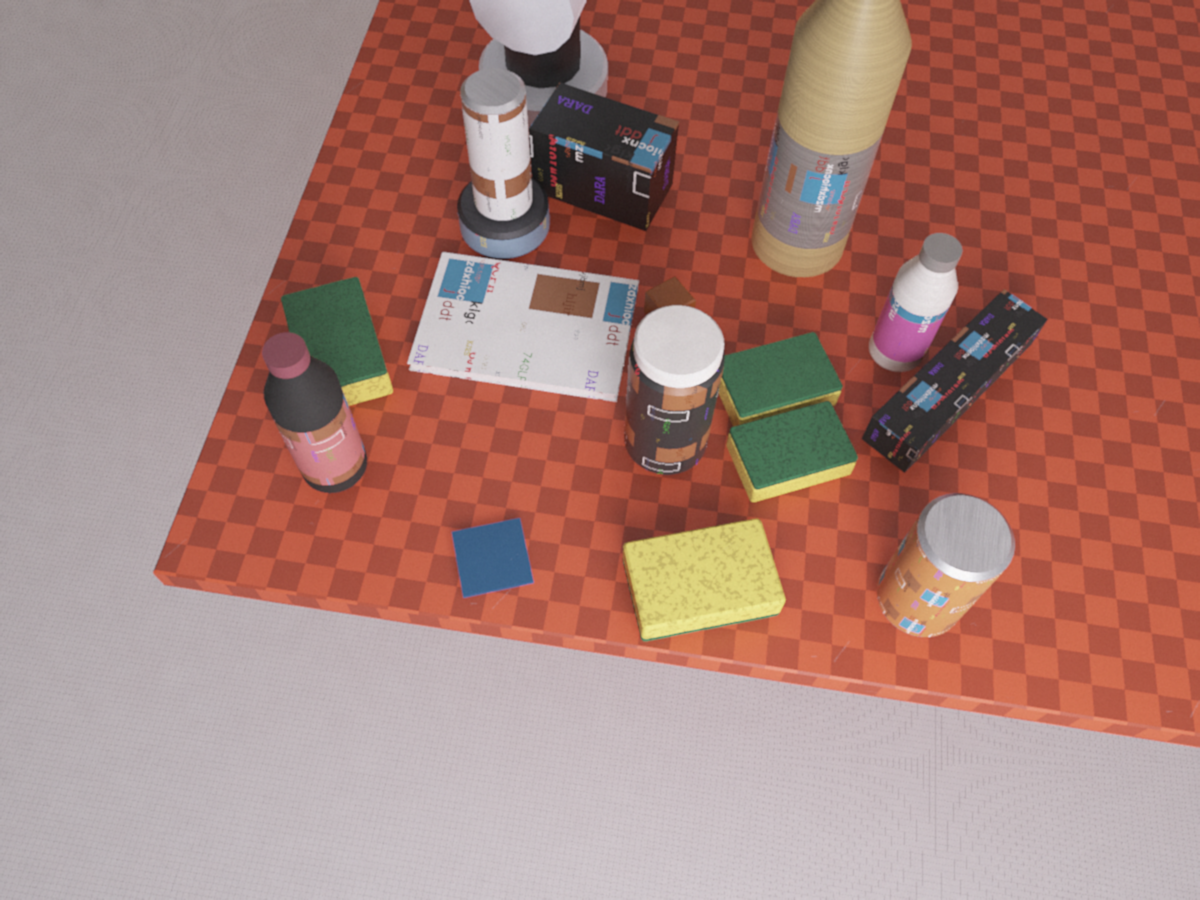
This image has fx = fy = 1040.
What depth does the camera see the box located at column 603, row 155 at? Roughly is fine. Don't use digits. Answer: Ninety-three centimetres.
Please report the distance between the lens and pixel column 286, row 400. Roughly is fine. Don't use digits. Answer: Seventy-four centimetres.
how far is it the box located at column 603, row 155 to the sponge located at column 340, row 336
Roughly is fine. Don't use digits. Answer: Twenty-eight centimetres.
depth from camera for the can located at column 497, row 142
Roughly is fine. Don't use digits. Answer: Eighty-six centimetres.
farther from camera: pixel column 479, row 88 than pixel column 884, row 704? Answer: No.
How far does the sponge located at column 340, row 336 lie from the point of view of this shot? Roughly is fine. Don't use digits. Answer: Eighty-eight centimetres.
